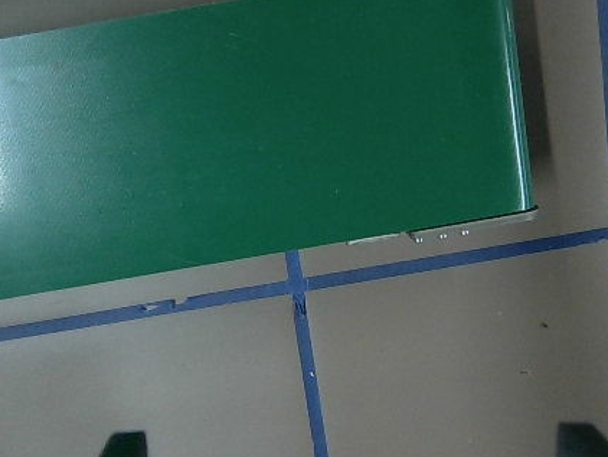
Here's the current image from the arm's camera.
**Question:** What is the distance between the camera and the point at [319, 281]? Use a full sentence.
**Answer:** In this image, the depth of the point at [319, 281] is roughly 0.481 m.

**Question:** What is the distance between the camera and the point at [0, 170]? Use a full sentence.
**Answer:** In this image, the depth of the point at [0, 170] is roughly 0.384 m.

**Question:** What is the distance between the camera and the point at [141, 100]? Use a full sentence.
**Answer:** In this image, the depth of the point at [141, 100] is roughly 0.380 m.

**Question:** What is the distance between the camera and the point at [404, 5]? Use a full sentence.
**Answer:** In this image, the depth of the point at [404, 5] is roughly 0.377 m.

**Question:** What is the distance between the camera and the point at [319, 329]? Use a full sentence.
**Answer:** In this image, the depth of the point at [319, 329] is roughly 0.489 m.

